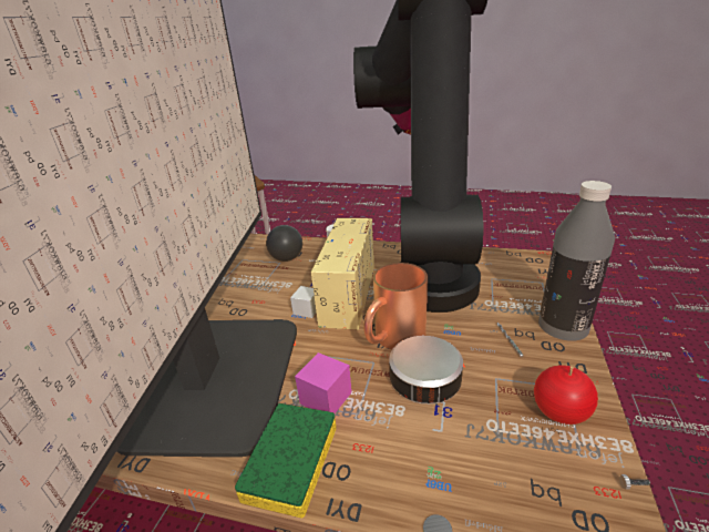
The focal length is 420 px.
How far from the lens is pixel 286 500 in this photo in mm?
367

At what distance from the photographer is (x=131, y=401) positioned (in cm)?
34.6

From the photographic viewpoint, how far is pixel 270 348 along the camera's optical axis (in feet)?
1.840

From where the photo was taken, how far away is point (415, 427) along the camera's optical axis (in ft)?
1.481

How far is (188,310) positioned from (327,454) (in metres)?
0.207

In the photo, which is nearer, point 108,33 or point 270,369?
point 108,33

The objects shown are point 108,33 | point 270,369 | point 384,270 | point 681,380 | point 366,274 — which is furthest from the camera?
point 681,380

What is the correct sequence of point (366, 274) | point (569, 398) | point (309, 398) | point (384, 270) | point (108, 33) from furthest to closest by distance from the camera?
point (366, 274), point (384, 270), point (309, 398), point (569, 398), point (108, 33)

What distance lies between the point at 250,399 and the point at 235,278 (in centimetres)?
30.1

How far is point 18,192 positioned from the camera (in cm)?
24.5

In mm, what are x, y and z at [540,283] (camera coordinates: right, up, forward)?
(294, -27, 670)

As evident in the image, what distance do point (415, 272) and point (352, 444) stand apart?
230 millimetres

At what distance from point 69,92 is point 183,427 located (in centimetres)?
33.9

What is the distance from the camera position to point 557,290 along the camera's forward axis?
1.738 feet

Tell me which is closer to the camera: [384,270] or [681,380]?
[384,270]

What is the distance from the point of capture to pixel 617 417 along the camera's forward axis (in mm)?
446

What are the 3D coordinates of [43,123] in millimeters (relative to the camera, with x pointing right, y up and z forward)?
(-194, 89, 265)

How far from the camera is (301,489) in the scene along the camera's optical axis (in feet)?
1.227

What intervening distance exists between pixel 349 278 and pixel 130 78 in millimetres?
322

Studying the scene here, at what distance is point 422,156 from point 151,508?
1.237 metres

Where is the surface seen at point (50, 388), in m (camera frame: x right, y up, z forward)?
(-0.190, -0.077, 0.265)

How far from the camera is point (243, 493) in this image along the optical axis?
381 millimetres

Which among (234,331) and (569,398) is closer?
(569,398)
